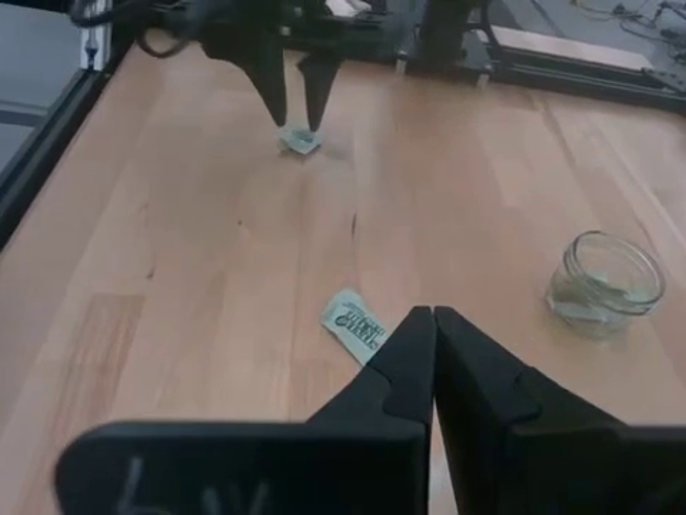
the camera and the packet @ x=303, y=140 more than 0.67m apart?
No.
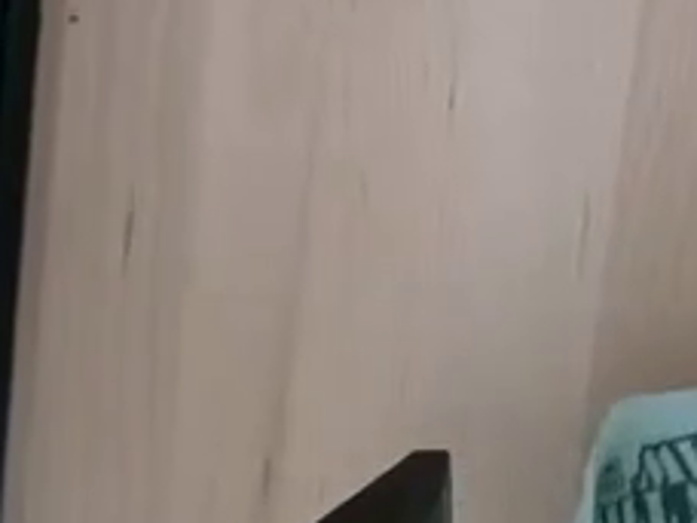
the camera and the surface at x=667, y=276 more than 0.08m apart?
Yes.
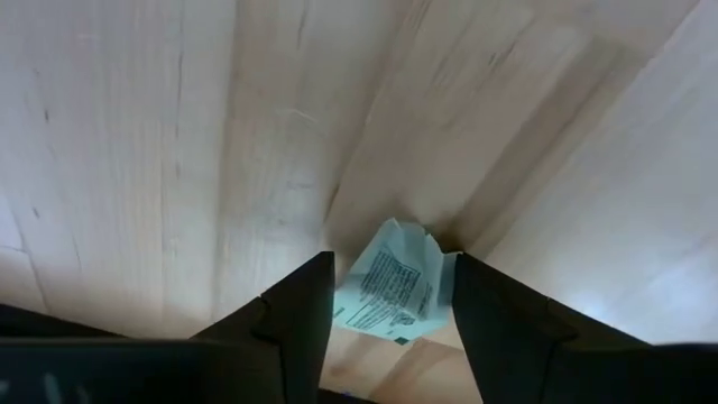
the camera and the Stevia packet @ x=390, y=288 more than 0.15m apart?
No.
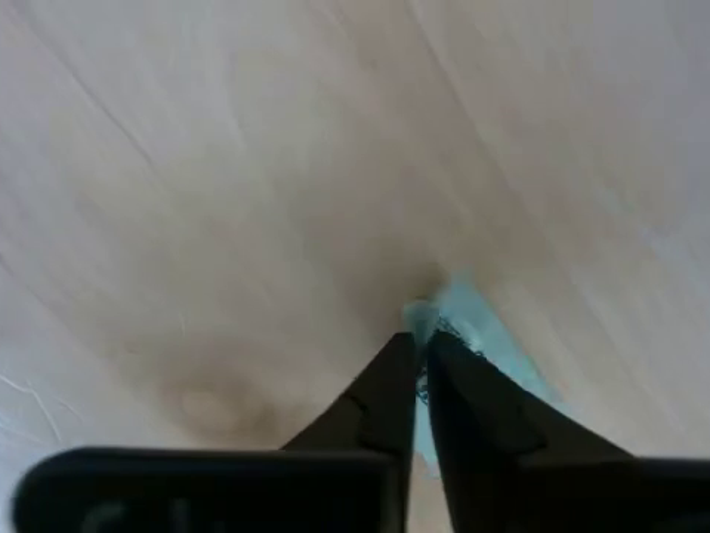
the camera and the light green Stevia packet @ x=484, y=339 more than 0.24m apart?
No.
